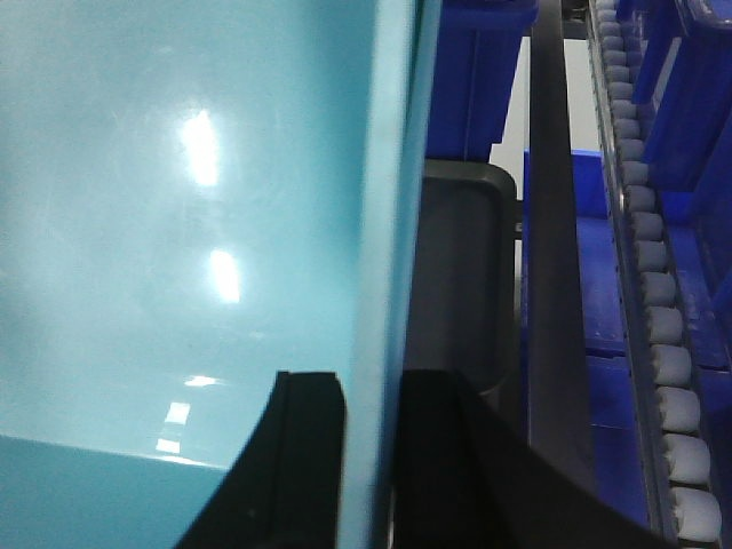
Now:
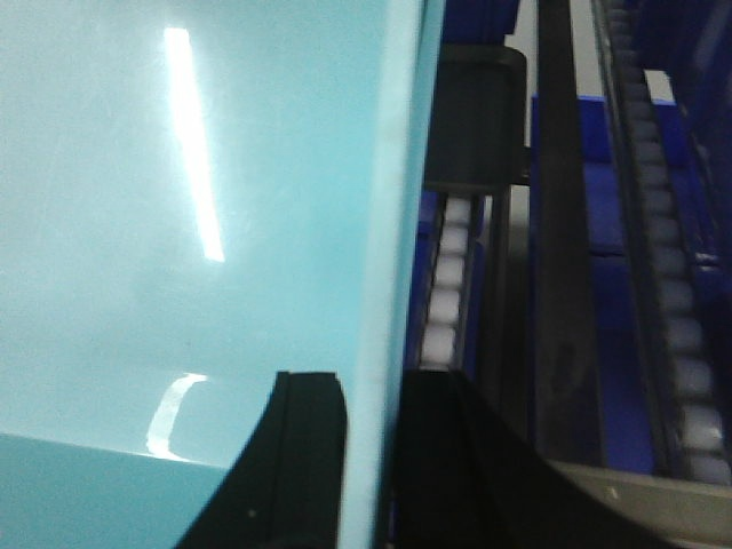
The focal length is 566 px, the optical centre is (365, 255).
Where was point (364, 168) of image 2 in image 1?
[333, 274]
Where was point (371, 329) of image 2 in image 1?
moved
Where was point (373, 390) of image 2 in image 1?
moved
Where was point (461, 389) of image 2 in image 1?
on the gripper
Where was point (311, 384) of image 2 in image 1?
on the gripper
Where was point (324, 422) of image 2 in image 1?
on the gripper
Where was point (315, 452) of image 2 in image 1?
on the gripper
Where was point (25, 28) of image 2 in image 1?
out of view
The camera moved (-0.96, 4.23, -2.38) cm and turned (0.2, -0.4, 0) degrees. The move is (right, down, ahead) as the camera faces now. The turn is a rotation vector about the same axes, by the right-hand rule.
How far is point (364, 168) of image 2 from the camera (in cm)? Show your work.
Same point in image 1: (333, 274)
Lens distortion: small
With the camera's turn undone = (333, 274) rotated by (-0.2, 0.4, 0) degrees = (337, 276)
Disparity in y = 276 − 168 = 108 px
Pixels from centre = 276 − 255 = 21 px
Depth = (focal length × move down − pixels from centre × move ahead) / disparity = (566 × 4.23 − 21 × (-2.38)) / 108 = (2394.18 − (-49.98)) / 108 = 2444.16 / 108 = 22.6 cm
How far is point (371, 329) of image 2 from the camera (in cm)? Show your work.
Same point in image 1: it moved, so can't triangulate
Depth ≈ 10.4 cm
